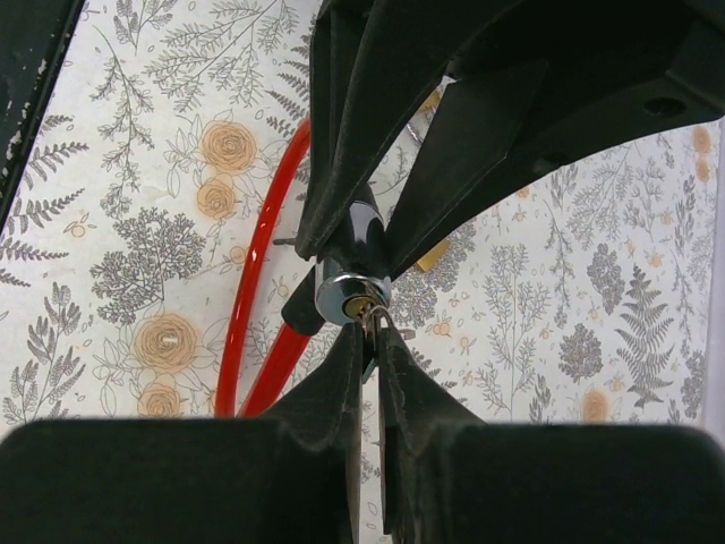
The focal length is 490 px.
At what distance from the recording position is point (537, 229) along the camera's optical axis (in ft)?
1.577

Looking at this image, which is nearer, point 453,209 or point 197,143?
point 453,209

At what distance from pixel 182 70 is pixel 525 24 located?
0.302m

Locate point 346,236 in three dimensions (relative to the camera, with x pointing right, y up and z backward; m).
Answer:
(-0.005, 0.012, -0.162)

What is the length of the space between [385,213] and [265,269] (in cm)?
11.2

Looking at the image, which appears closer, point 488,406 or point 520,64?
point 520,64

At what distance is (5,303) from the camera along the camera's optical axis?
298 mm

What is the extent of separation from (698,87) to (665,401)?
554 mm

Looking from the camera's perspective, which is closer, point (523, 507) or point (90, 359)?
point (523, 507)

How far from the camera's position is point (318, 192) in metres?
0.162

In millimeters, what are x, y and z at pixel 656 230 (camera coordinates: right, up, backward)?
(342, 48, -558)

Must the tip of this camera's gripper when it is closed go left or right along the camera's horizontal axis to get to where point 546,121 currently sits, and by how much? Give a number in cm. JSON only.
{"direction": "right", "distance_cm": 4.2}

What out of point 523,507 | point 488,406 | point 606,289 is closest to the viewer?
point 523,507

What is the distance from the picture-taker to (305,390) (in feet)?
0.308

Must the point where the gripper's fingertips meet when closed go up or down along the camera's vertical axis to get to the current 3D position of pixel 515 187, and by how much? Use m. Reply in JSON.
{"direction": "up", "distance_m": 0.044}

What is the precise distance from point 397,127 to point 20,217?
0.284 m

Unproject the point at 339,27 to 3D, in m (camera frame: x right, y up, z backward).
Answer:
(-0.007, 0.072, -0.145)

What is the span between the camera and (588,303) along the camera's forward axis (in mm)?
500

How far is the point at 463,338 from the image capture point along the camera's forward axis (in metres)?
0.432

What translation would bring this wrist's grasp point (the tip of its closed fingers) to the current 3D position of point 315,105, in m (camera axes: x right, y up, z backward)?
(-0.019, 0.075, -0.015)

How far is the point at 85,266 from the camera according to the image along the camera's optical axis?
31.7cm

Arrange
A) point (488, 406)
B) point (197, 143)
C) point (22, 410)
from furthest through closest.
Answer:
1. point (488, 406)
2. point (197, 143)
3. point (22, 410)

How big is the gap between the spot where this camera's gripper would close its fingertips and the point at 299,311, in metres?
0.037

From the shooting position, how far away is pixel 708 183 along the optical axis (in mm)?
610

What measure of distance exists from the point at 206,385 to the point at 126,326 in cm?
6.6

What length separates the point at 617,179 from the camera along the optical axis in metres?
0.537

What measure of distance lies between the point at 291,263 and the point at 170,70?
0.161 metres
